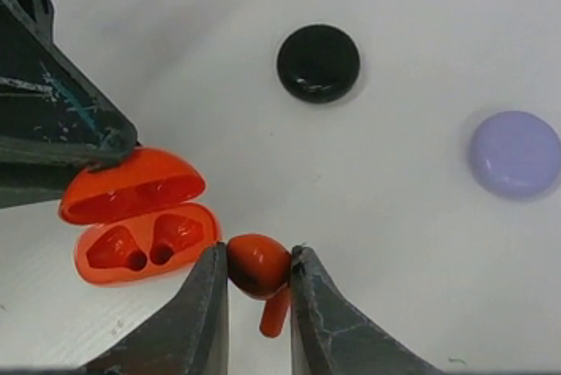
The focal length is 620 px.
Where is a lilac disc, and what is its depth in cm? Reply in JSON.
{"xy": [517, 155], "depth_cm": 32.7}
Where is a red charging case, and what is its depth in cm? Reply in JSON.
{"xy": [152, 233], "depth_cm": 19.9}
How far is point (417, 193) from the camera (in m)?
0.343
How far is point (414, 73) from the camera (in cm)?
36.9
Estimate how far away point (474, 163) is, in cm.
33.7
